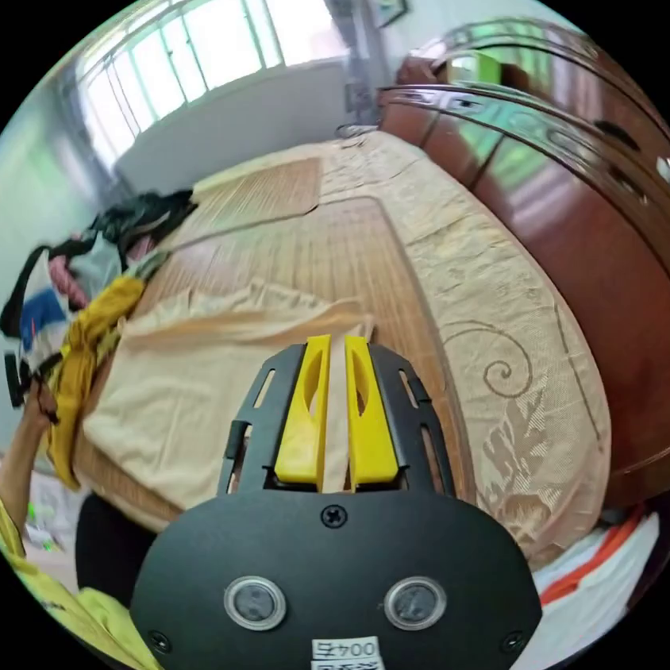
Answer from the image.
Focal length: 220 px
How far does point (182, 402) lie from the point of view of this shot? 36.1 cm
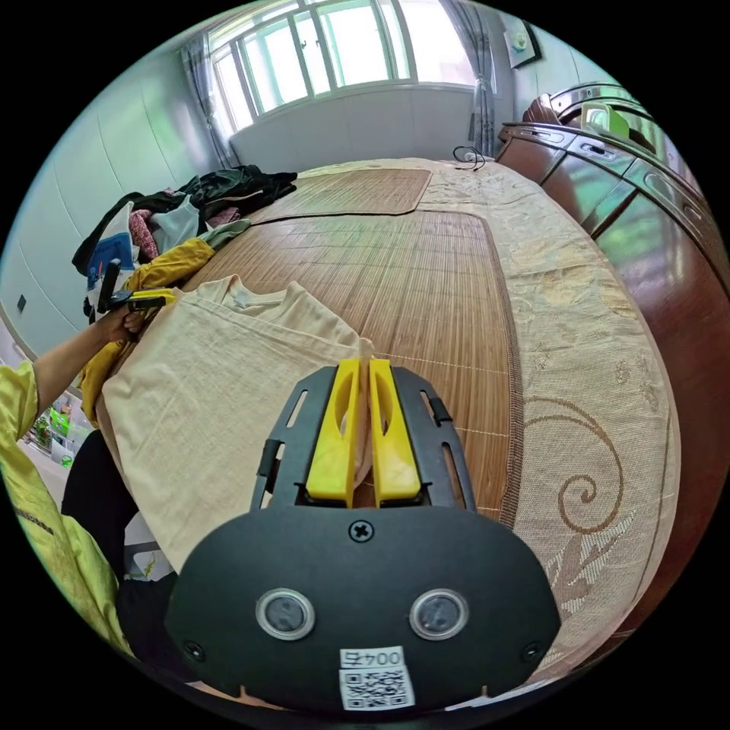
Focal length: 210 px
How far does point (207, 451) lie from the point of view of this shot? 22.3 cm
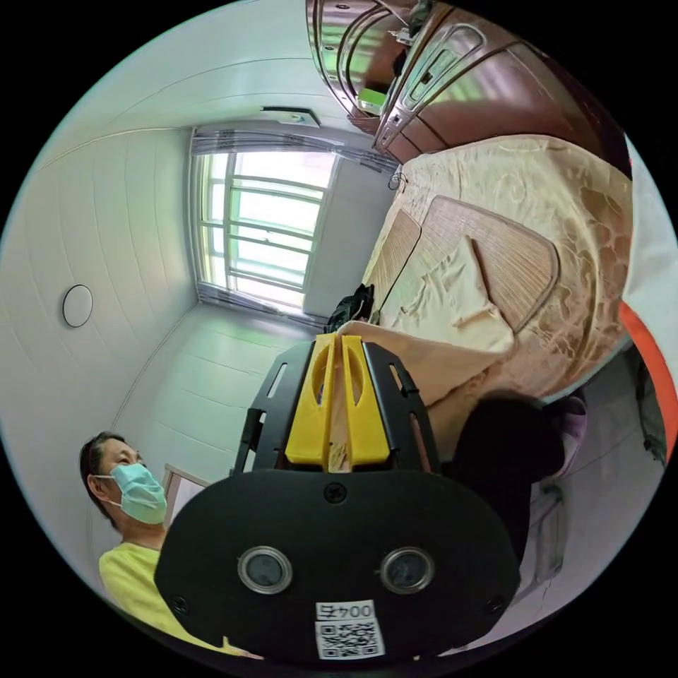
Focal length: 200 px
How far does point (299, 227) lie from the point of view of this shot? 274.4 cm
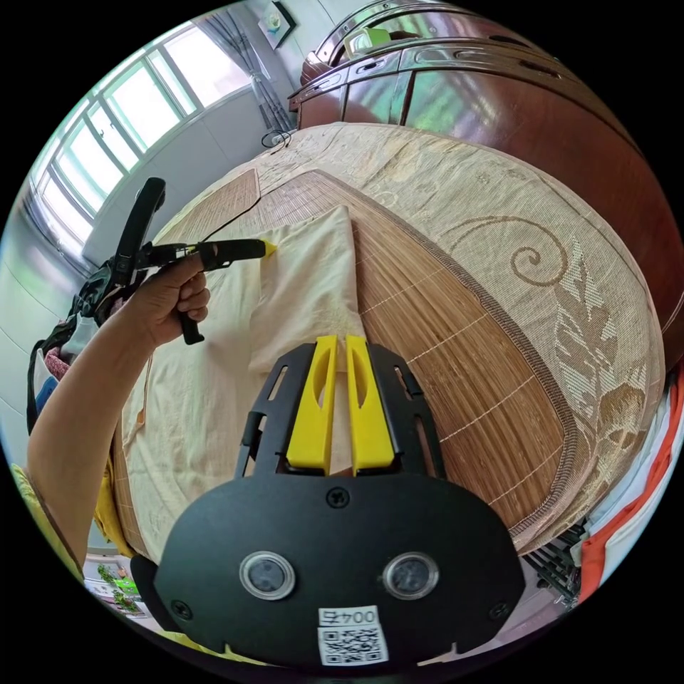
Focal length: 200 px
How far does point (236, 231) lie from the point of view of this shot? 45.3 cm
